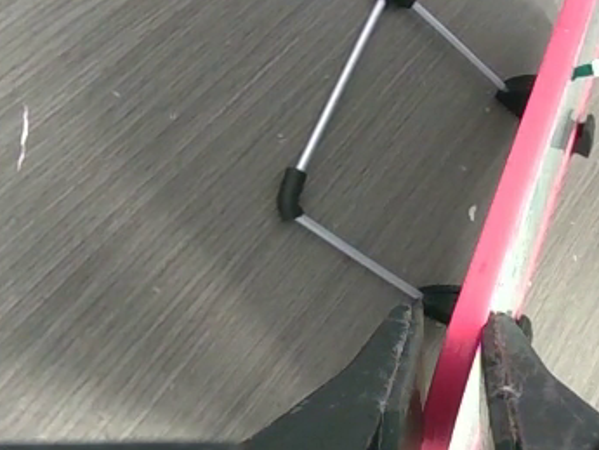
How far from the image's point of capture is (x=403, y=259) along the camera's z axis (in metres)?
0.411

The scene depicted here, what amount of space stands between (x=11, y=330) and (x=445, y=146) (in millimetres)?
244

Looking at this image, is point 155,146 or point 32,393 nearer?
point 32,393

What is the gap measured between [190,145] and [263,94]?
4.6cm

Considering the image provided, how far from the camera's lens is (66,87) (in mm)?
335

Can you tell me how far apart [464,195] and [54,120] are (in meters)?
0.223

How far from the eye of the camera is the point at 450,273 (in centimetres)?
42.6

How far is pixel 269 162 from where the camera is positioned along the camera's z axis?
377 millimetres

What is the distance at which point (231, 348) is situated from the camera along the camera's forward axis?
35.7 cm

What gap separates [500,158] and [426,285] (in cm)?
10.2

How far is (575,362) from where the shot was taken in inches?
18.64

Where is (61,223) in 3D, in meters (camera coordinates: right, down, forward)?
(-0.093, 0.000, 0.328)

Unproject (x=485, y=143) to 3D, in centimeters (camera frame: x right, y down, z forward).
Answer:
(11.5, -5.0, 45.2)

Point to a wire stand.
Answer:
(294, 193)

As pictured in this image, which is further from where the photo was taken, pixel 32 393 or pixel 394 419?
pixel 32 393

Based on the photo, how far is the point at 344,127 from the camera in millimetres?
401

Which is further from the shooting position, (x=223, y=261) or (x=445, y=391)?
(x=223, y=261)

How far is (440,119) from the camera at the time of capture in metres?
0.435
